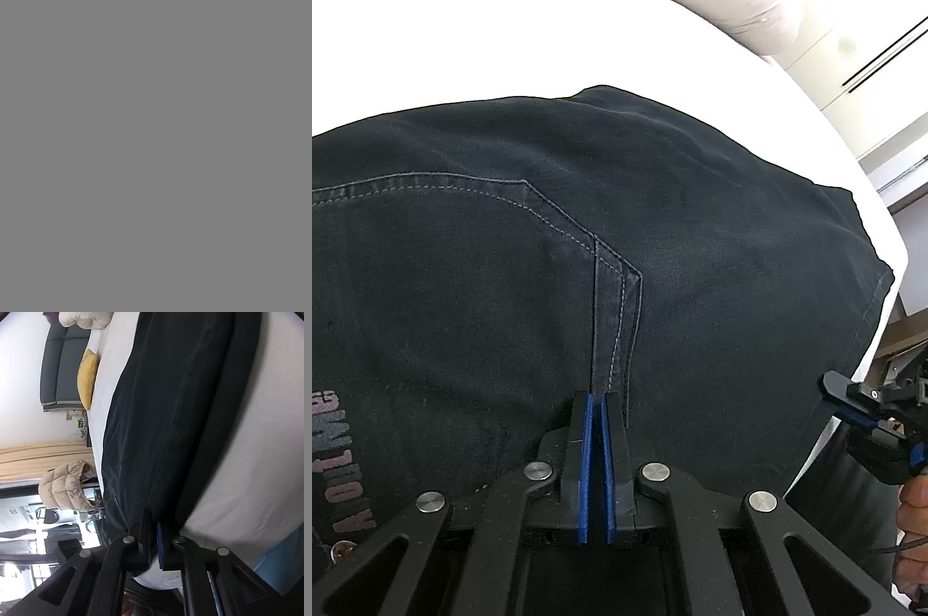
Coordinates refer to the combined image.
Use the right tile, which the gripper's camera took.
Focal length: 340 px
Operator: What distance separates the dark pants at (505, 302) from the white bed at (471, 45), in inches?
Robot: Roughly 10.0 in in a straight line.
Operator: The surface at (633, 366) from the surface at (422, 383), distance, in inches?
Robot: About 3.2 in apart.
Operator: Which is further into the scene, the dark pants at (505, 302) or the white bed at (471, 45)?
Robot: The white bed, it's more distant.
